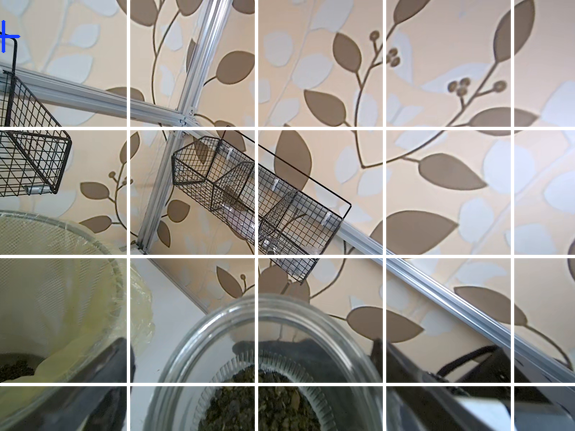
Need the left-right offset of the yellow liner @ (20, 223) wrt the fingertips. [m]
0.317 metres to the left
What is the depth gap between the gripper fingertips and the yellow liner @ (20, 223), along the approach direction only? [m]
About 0.227 metres
